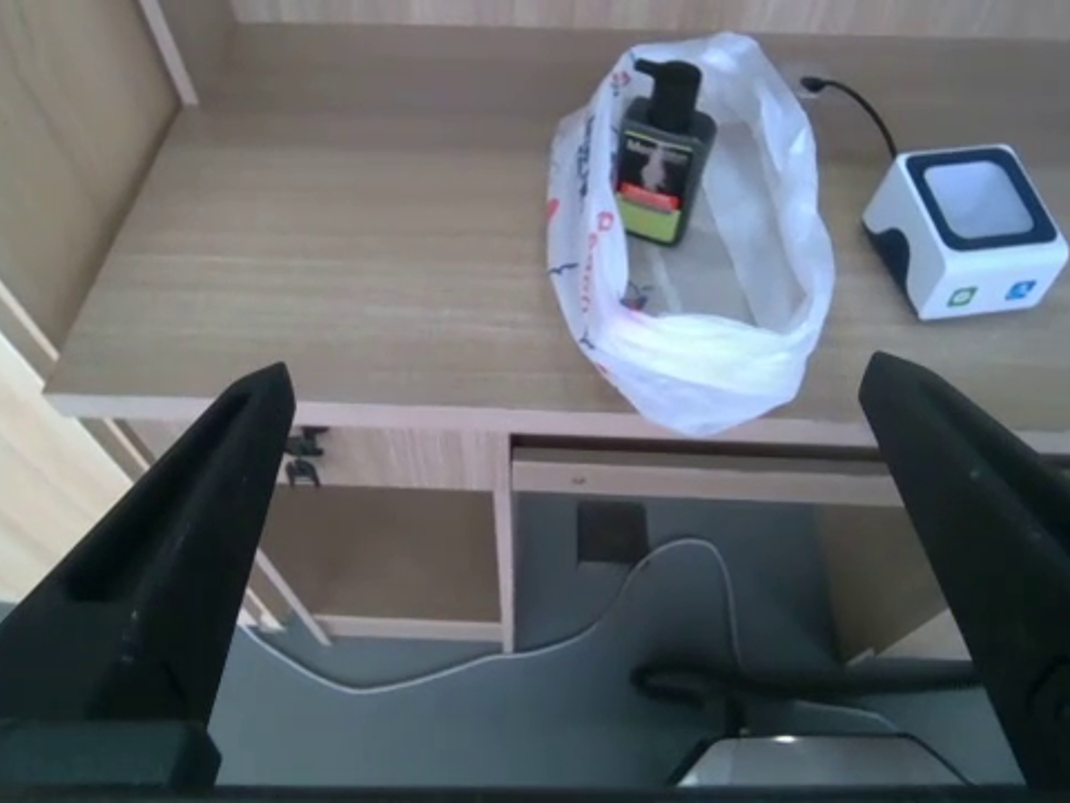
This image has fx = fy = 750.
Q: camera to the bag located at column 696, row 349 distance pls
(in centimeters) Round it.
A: 41
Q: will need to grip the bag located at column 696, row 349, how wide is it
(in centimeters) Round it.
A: 18
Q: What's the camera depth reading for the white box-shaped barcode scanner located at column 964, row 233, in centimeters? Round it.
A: 48
